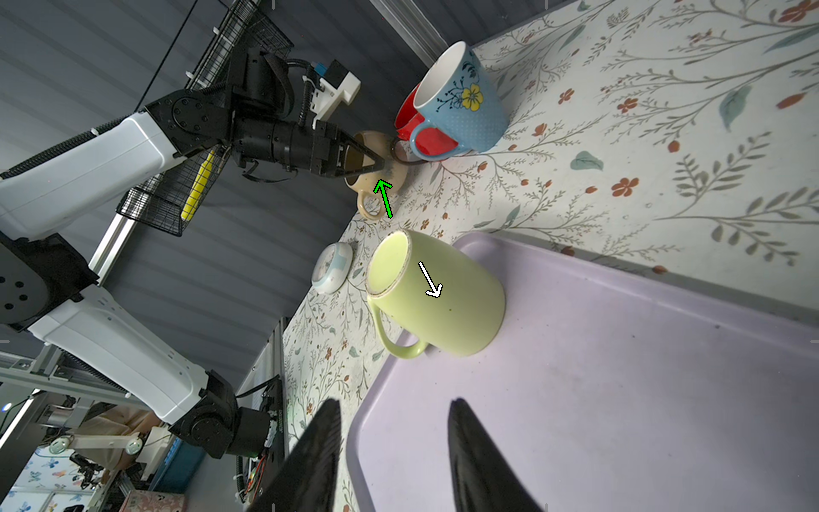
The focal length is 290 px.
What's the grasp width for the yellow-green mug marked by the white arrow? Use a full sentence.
The physical width of the yellow-green mug marked by the white arrow comes out to 118 mm.
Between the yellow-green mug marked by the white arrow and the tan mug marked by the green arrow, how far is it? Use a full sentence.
A string stretched from the tan mug marked by the green arrow to the yellow-green mug marked by the white arrow would measure 287 mm.
